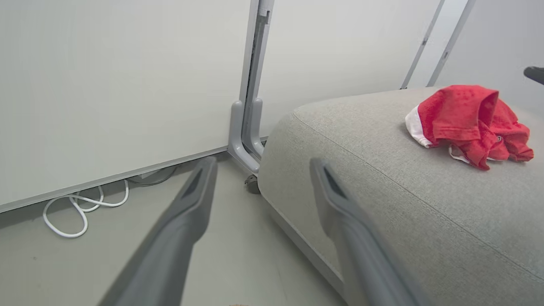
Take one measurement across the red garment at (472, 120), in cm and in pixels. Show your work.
Real size ≈ 13.7 cm
Opposite edges: (465, 85), (484, 169)
Size in pixels = √((484 - 465)² + (169 - 85)²) = 86 px
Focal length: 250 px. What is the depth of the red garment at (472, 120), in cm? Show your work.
Distance from the camera = focal length · real size / size in pixels = 250 · 13.7 / 86 = 39.8 cm
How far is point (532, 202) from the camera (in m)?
0.343
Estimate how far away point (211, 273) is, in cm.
55.5
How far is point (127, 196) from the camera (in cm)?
69.6
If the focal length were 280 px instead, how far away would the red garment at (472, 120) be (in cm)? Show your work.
Distance from the camera = focal length · real size / size in pixels = 280 · 13.7 / 86 = 44.6 cm
